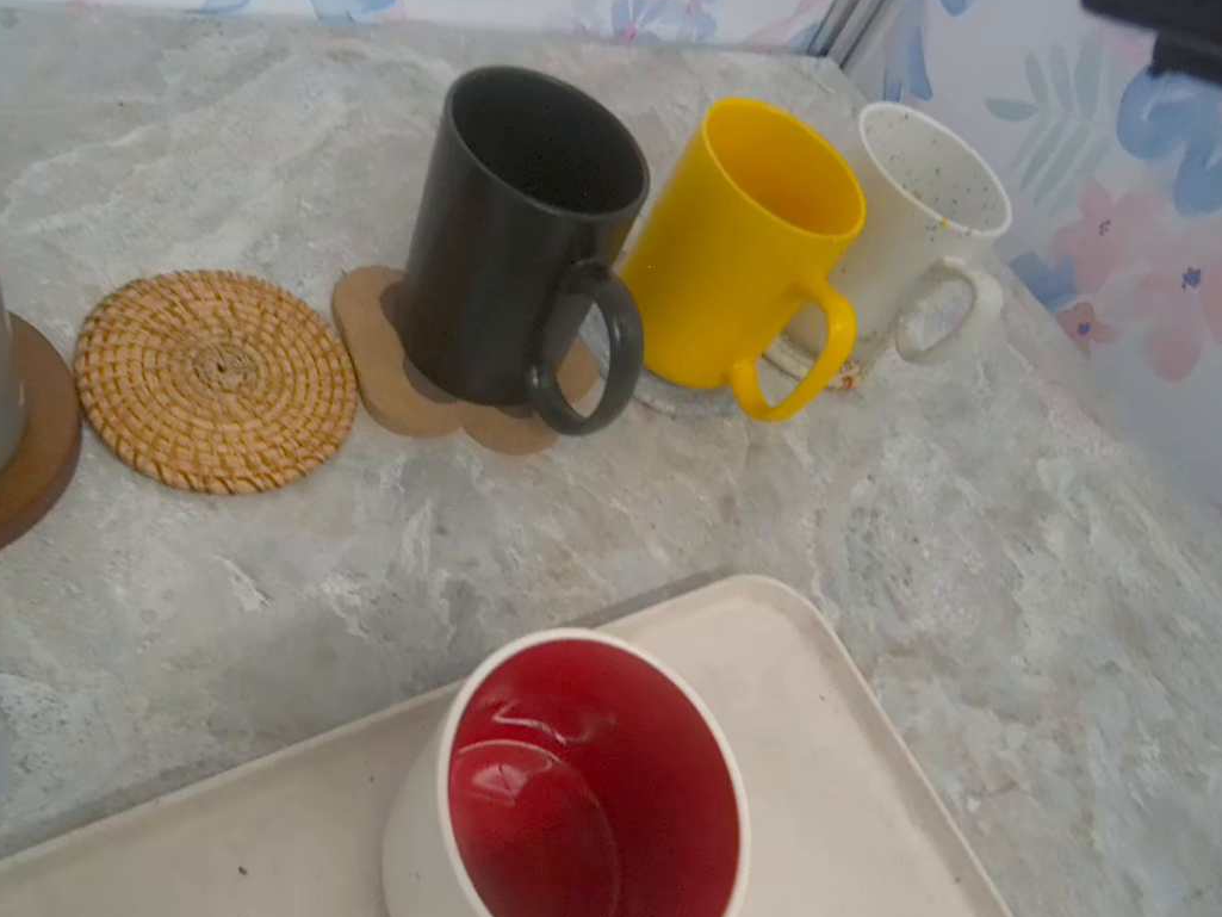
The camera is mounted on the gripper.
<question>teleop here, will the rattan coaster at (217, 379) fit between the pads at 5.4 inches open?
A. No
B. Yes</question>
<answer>B</answer>
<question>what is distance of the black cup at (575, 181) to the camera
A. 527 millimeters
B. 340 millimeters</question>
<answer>B</answer>
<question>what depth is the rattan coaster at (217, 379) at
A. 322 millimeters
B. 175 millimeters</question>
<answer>A</answer>
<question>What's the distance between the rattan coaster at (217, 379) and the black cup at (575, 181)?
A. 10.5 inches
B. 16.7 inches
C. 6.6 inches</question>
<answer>C</answer>
